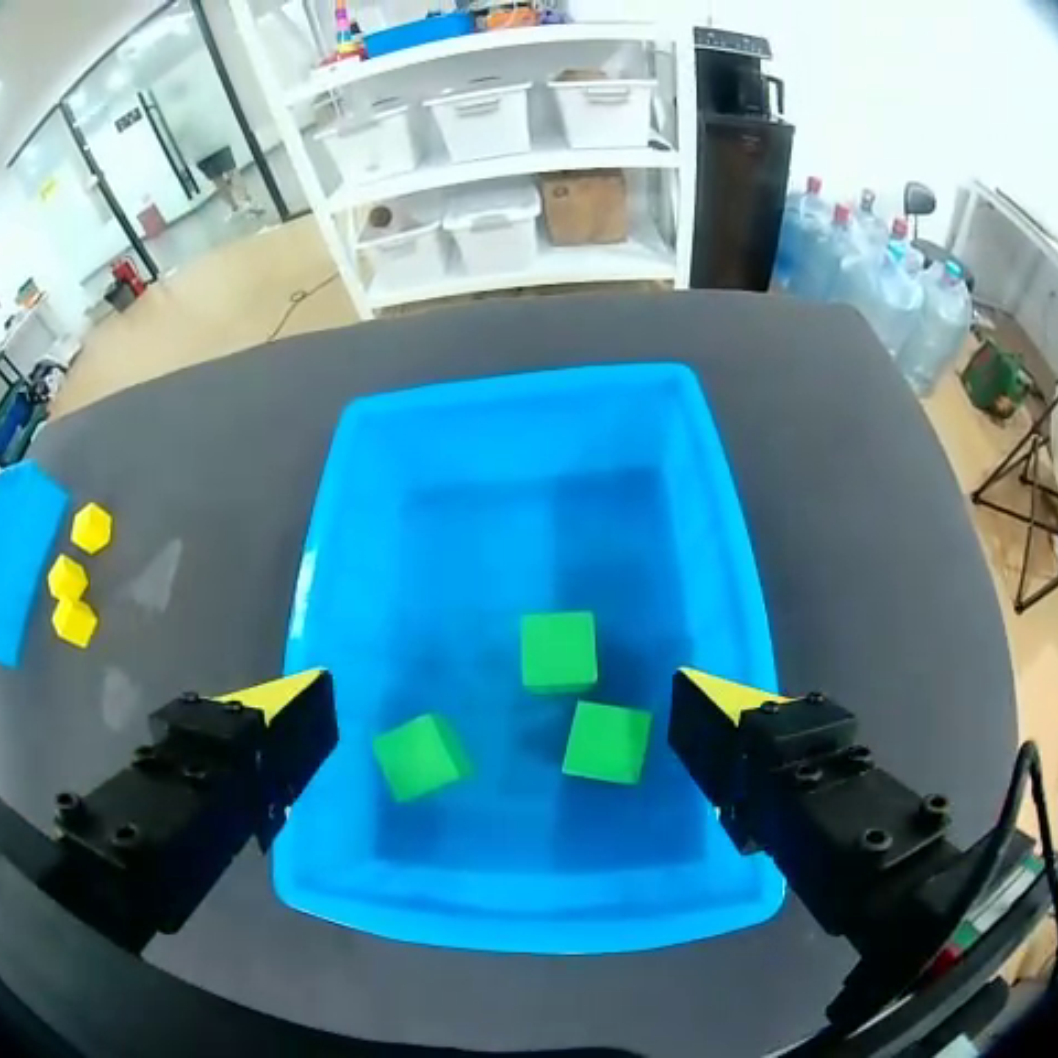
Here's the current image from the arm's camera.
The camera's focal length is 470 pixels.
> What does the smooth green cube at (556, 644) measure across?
Roughly 3.0 cm
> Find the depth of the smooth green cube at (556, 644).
Roughly 17.9 cm
